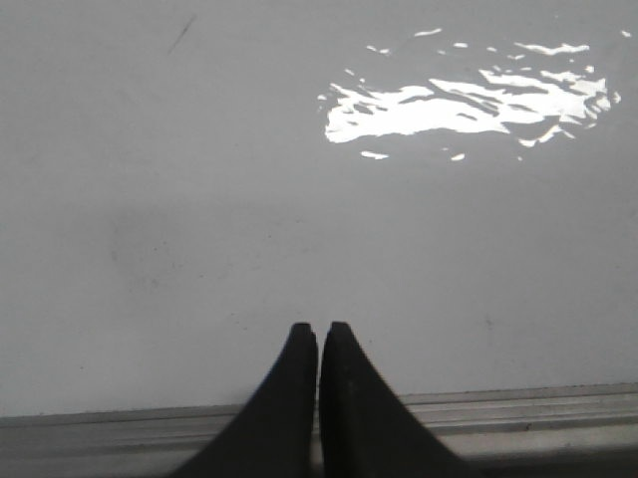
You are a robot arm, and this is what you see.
> Compared with the spot at column 132, row 213, is the spot at column 570, row 431 farther from the camera? Reply YES or NO.
NO.
> how far away is the whiteboard at column 199, row 249 from the camera in this shot
17.3 cm.
> Estimate depth: the spot at column 585, row 406.
15.3 cm.
